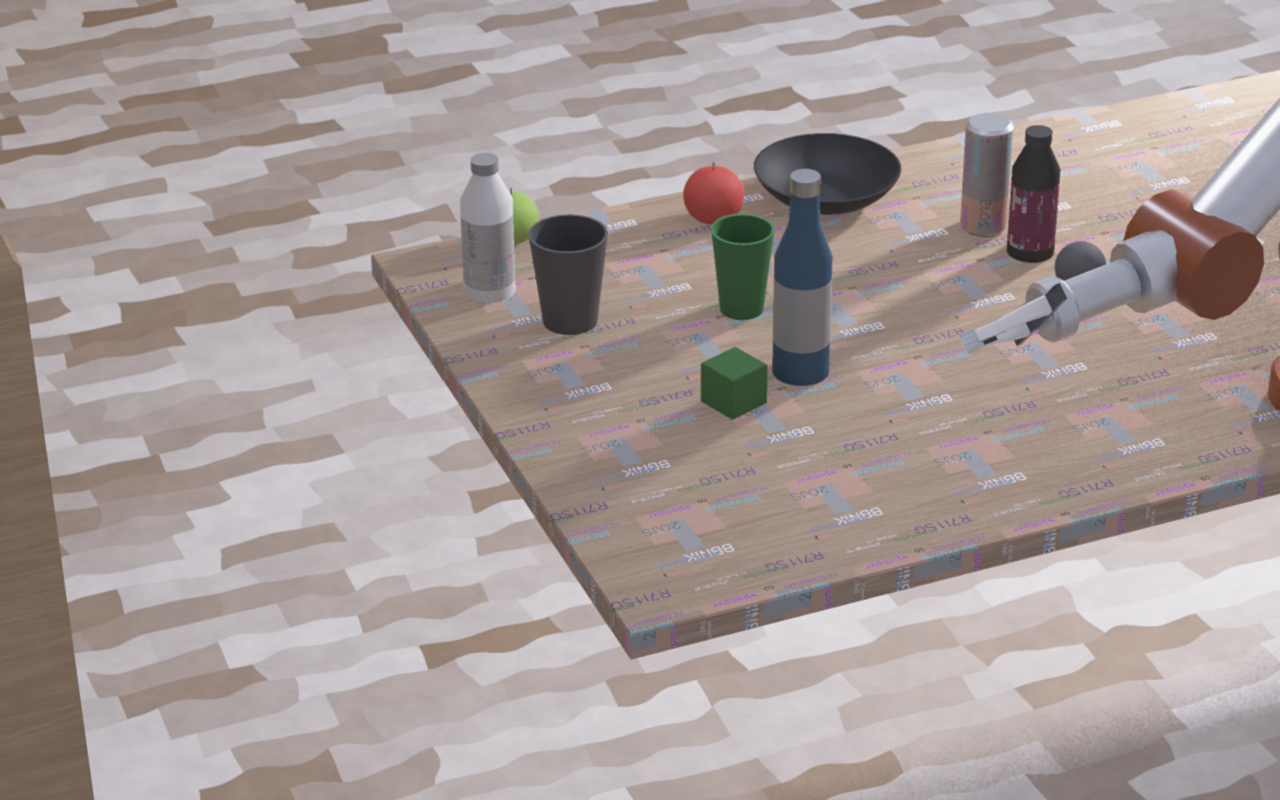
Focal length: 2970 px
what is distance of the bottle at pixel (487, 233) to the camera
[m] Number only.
3.19
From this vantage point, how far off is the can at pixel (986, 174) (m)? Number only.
3.31
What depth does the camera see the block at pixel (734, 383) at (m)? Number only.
3.01
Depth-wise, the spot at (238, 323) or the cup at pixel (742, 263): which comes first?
cup at pixel (742, 263)
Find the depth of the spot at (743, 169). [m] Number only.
5.39
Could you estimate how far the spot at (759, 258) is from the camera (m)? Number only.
3.16
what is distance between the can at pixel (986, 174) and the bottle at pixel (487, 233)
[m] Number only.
0.57
